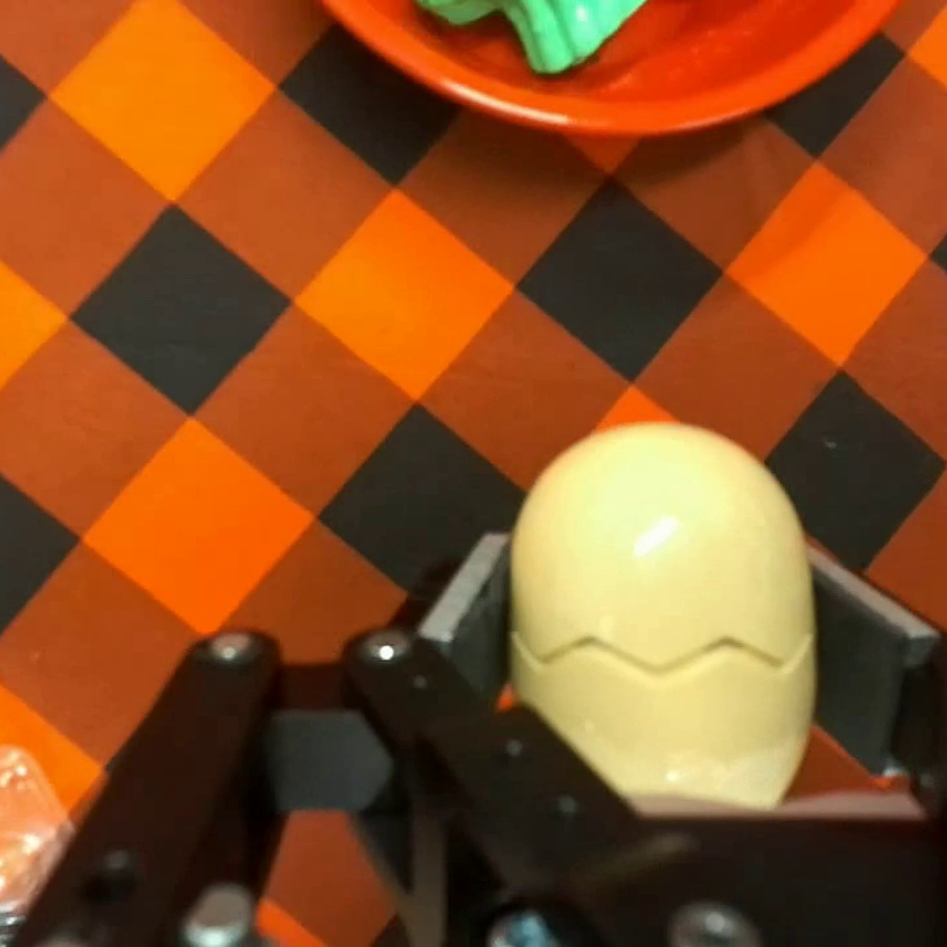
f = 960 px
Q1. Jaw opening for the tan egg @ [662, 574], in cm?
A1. roughly 4.5 centimeters

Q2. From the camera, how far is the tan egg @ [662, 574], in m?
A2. roughly 0.136 meters

